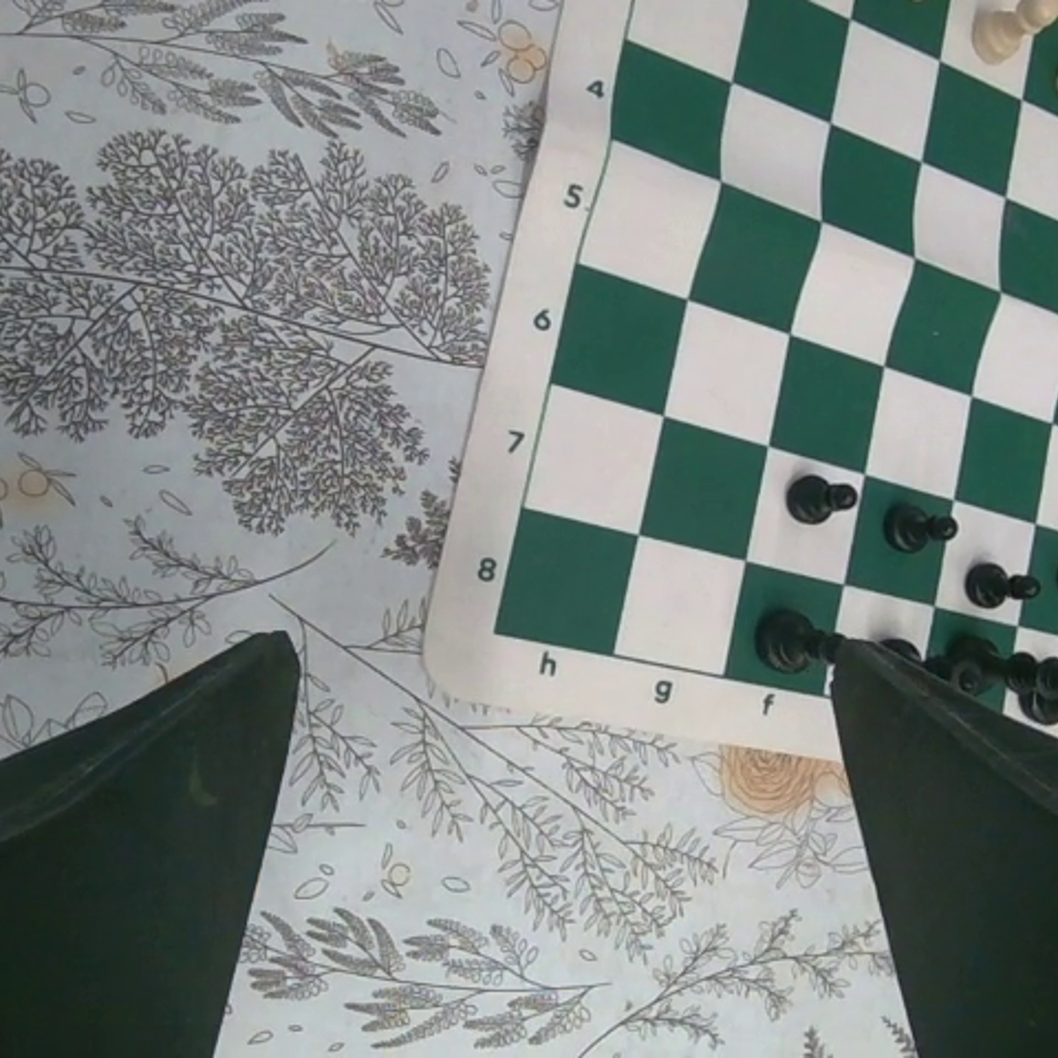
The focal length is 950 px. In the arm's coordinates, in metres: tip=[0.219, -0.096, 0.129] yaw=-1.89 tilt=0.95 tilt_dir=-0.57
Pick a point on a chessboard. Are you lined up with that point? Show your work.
Chessboard: at (878, 281)
Going straight down, the gripper lands at: (430, 620)
Gap right in the picture ≈ 0.147 m
Gap up in the picture ≈ 0.111 m
Picture right, in the arm's axes = (cos(yaw), sin(yaw)) = (cos(-1.89), sin(-1.89)) = (-0.314, -0.949)
Picture up, in the arm's axes = (-sin(yaw), cos(yaw)) = (0.949, -0.314)
Move = gap right × picture right + gap up × picture up = 0.147 × (-0.314, -0.949) + 0.111 × (0.949, -0.314) = (0.059, -0.174) m
New position = tip + move = (0.219, -0.096) + (0.059, -0.174) = (0.278, -0.270) m
Length of the move = √(0.059² + (-0.174)²) = 0.184 m
Lined up (within 0.02 m)? 0.184 ≥ 0.02, so no
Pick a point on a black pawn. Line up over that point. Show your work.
Black pawn: at (814, 497)
Going straight down, the gripper lands at: (430, 620)
Gap right in the picture ≈ 0.120 m
Gap up in the picture ≈ 0.038 m
Picture right, in the arm's axes = (cos(yaw), sin(yaw)) = (cos(-1.89), sin(-1.89)) = (-0.314, -0.949)
Picture up, in the arm's axes = (-sin(yaw), cos(yaw)) = (0.949, -0.314)
Move = gap right × picture right + gap up × picture up = 0.120 × (-0.314, -0.949) + 0.038 × (0.949, -0.314) = (-0.002, -0.126) m
New position = tip + move = (0.219, -0.096) + (-0.002, -0.126) = (0.217, -0.222) m
Length of the move = √((-0.002)² + (-0.126)²) = 0.126 m
Already lined up (within 0.02 m)? 0.126 ≥ 0.02, so no
